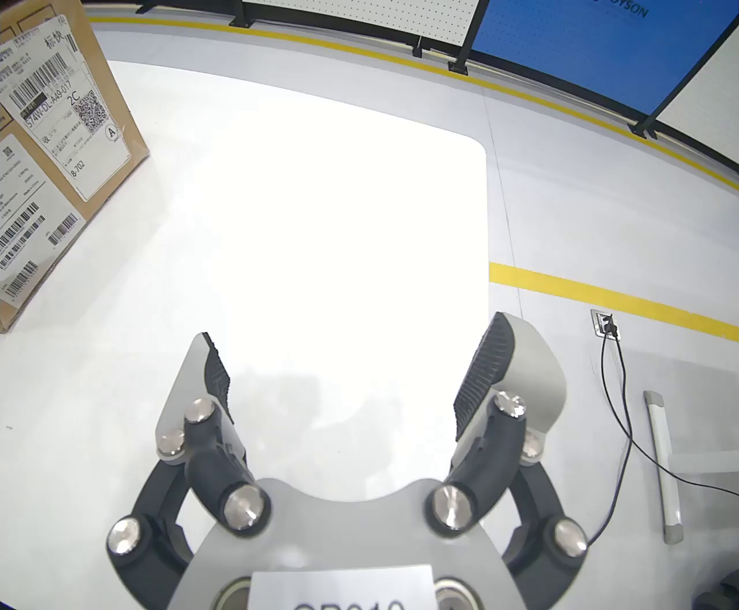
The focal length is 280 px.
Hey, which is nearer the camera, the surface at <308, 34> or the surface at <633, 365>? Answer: surface at <633, 365>
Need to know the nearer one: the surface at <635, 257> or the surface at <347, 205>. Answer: surface at <347, 205>
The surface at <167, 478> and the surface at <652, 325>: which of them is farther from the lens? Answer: surface at <652, 325>
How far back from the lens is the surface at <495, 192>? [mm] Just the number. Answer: 1279
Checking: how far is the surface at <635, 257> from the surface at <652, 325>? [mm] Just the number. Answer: 356
